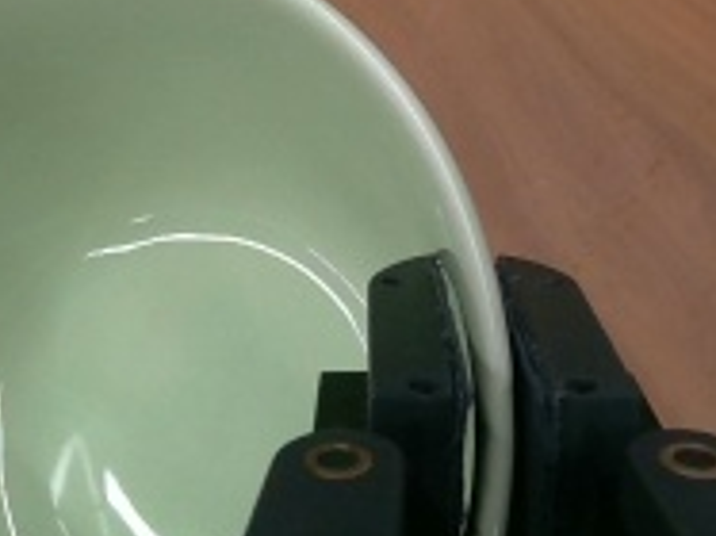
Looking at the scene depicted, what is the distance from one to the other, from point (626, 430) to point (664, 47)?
10.1 centimetres

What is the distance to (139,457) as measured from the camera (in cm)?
16.3

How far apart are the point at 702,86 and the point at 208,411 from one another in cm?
11.0

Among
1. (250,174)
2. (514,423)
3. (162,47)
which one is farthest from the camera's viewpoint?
(250,174)

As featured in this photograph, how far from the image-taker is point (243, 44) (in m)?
0.119

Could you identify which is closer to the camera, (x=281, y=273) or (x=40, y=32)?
(x=40, y=32)

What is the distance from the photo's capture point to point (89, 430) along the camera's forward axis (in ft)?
0.544

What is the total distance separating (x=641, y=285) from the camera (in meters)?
0.143

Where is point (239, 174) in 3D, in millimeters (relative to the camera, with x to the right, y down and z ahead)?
(-22, -17, 154)

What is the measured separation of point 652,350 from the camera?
0.459ft

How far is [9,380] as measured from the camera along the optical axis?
17.0cm

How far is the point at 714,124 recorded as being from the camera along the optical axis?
0.146 meters

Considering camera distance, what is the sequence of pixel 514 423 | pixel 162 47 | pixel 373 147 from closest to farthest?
pixel 514 423
pixel 373 147
pixel 162 47

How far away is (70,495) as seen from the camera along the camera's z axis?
0.164 m

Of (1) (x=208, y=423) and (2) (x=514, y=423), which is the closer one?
(2) (x=514, y=423)

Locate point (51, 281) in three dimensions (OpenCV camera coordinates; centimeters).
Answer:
(-6.2, 0.3, 17.1)

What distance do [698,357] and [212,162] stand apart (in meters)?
0.092

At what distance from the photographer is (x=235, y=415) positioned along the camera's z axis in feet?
0.519

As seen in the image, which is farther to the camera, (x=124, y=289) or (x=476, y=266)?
(x=124, y=289)

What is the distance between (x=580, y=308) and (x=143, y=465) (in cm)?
10.2

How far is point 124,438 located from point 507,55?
10.5 cm

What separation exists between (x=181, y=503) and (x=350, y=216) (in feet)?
0.212

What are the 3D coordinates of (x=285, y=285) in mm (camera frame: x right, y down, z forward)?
(-14, 3, 161)
